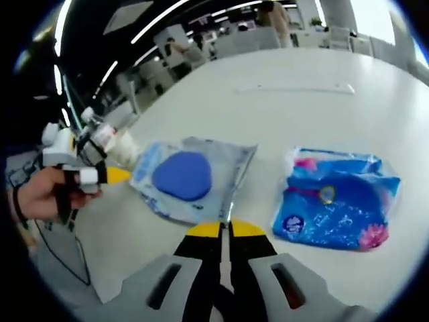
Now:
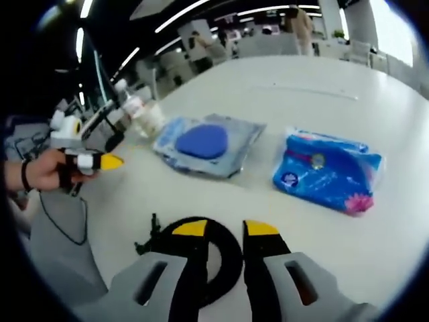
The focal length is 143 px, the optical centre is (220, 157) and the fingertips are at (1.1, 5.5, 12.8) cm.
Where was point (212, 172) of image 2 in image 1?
[196, 221]
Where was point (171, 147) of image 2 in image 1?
[149, 183]
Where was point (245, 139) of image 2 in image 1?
[232, 172]
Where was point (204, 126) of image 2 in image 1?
[182, 154]
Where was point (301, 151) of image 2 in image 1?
[306, 186]
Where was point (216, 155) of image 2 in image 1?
[198, 197]
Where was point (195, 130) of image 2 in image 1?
[173, 160]
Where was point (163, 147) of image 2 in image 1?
[140, 183]
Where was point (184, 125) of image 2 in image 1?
[161, 154]
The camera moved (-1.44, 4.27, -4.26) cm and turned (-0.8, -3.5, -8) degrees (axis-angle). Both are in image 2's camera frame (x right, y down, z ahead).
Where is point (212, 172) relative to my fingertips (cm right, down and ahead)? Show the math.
Match in image 1: (196, 221)
Lens distortion: too large to triangulate
Depth ≈ 18.5 cm
Right of the camera = (x - centre x) · depth / focal length = (212 - 220) · 18.5 / 143 = -1.0 cm
Down from the camera = (y - centre y) · depth / focal length = (172 - 157) · 18.5 / 143 = 1.9 cm
From the fingertips = (right, down, depth) - fingertips = (-1.0, 1.9, 18.5) - (1.1, 5.5, 12.8) = (-2.1, -3.6, 5.7) cm
Would closing now pinch that exact spot? no
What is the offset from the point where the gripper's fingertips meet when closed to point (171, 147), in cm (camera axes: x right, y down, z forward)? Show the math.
Match in image 1: (149, 183)
Lens distortion: too large to triangulate
Depth ≈ 25.9 cm
Right of the camera ≈ -9.1 cm
Down from the camera ≈ -1.8 cm
From the fingertips = (right, down, depth) - fingertips = (-9.1, -1.8, 25.9) - (1.1, 5.5, 12.8) = (-10.2, -7.3, 13.1) cm
Would closing now pinch that exact spot? no
